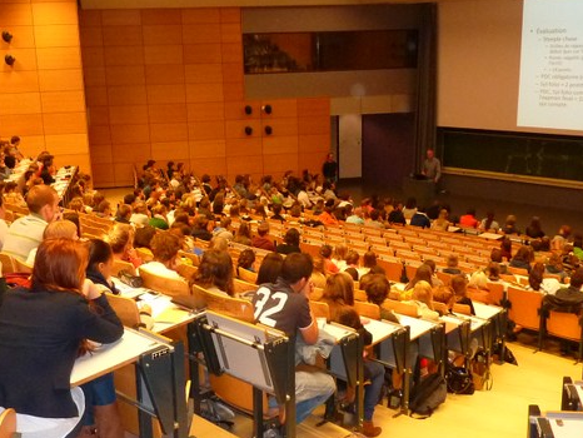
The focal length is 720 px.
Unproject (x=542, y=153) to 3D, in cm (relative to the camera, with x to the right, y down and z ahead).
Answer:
(626, -163, 1819)

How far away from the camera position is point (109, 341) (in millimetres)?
3197

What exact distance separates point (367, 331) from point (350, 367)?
1.62ft

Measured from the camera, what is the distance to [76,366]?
3.11m

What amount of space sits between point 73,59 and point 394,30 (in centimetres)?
899

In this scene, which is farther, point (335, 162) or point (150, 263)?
point (335, 162)

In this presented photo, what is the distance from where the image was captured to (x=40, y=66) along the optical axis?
16368 millimetres

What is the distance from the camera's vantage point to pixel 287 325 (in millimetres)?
4650

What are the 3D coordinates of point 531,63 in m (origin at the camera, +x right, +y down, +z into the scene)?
(5.76, -3.74, 17.59)

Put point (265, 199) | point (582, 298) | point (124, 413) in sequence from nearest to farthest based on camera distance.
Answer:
1. point (124, 413)
2. point (582, 298)
3. point (265, 199)

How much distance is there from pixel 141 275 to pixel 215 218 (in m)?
6.08

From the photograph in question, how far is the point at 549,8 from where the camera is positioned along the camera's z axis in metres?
16.8

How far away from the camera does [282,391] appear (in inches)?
166

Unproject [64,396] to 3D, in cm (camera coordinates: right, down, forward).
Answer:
(-97, 75, 302)

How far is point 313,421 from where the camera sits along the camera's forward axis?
17.7ft

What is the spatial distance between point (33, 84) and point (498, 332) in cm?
1252

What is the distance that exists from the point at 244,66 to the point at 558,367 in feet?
44.0

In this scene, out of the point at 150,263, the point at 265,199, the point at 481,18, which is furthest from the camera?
the point at 481,18

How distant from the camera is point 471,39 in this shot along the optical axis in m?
19.0

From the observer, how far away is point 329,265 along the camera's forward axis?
823cm

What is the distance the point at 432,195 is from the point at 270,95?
16.9 ft

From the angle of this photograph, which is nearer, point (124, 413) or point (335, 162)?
point (124, 413)

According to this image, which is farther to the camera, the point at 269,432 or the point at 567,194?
the point at 567,194
